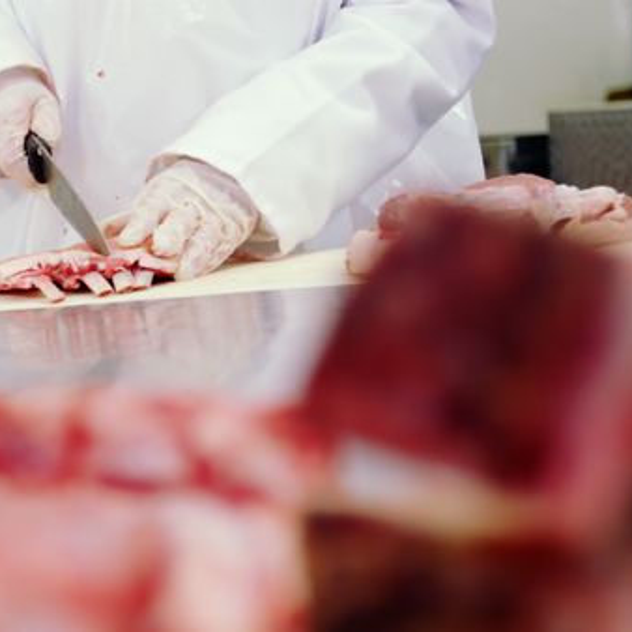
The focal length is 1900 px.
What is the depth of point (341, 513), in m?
0.890
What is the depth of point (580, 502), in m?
0.873
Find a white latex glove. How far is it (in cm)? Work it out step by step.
Pixel: (189, 217)
Edge pixels: (109, 225), (258, 214)
Span in pixels = √((258 - 109)² + (225 - 214)²) = 149 px
Physical span ≈ 15.6 cm
Depth = focal length · physical span / span in pixels = 1900 · 15.6 / 149 = 198.9 cm
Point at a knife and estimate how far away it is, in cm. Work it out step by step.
Pixel: (64, 193)
Edge pixels: (25, 137), (103, 253)
Span in pixels = √((103 - 25)² + (253 - 137)²) = 140 px
Physical span ≈ 15.4 cm
Depth = focal length · physical span / span in pixels = 1900 · 15.4 / 140 = 209.0 cm
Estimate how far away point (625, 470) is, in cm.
87.3
